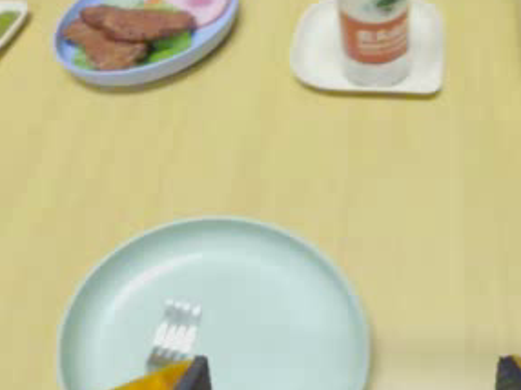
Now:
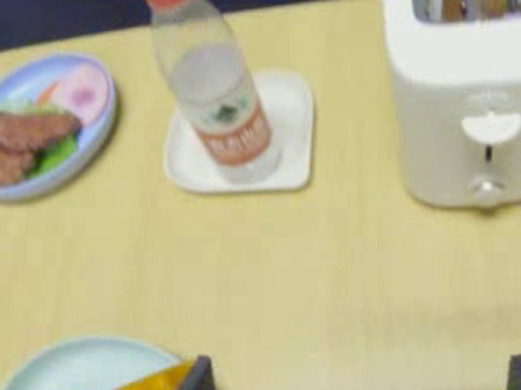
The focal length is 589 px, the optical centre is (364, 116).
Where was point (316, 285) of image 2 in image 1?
[445, 186]
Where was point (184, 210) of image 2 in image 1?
[307, 107]
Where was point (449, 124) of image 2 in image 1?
out of view
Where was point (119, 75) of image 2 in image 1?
out of view
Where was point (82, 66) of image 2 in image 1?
out of view
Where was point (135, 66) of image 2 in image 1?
out of view
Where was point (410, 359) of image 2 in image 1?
out of view
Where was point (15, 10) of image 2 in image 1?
out of view
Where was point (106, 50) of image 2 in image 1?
out of view
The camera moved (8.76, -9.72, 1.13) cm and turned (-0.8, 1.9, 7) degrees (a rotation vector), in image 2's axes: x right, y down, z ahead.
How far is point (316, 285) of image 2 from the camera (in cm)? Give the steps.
Same point in image 1: (445, 186)
Lens distortion: too large to triangulate
Estimated depth ≈ 42.0 cm
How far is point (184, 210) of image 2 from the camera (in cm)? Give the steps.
Same point in image 1: (307, 107)
Lens distortion: too large to triangulate
Estimated depth ≈ 48.1 cm
